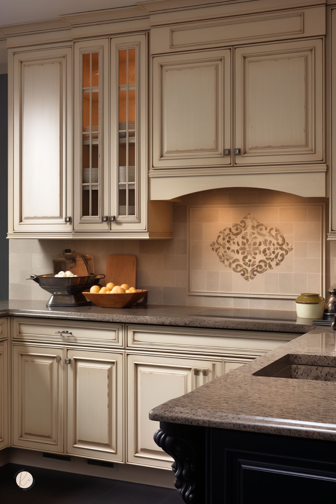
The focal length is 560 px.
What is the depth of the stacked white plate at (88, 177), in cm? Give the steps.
Edges: (82, 175), (98, 175)
Actual size ≈ 9.9 cm
Size in the image = 98 − 82 = 16 px
Depth = focal length × actual size ÷ size in the image = 560 × 9.9 ÷ 16 = 346.5 cm
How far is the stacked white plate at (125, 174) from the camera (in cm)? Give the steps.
Edges: (126, 166), (126, 182)
Actual size ≈ 10.0 cm
Size in the image = 182 − 166 = 16 px
Depth = focal length × actual size ÷ size in the image = 560 × 10.0 ÷ 16 = 350.0 cm
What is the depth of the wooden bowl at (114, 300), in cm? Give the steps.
Edges: (82, 294), (147, 292)
Actual size ≈ 39.1 cm
Size in the image = √((147 − 82)² + (294 − 292)²) = 65 px
Depth = focal length × actual size ÷ size in the image = 560 × 39.1 ÷ 65 = 336.9 cm
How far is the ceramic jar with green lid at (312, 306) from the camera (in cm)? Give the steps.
Edges: (295, 304), (325, 304)
Actual size ≈ 15.9 cm
Size in the image = 325 − 295 = 30 px
Depth = focal length × actual size ÷ size in the image = 560 × 15.9 ÷ 30 = 296.8 cm
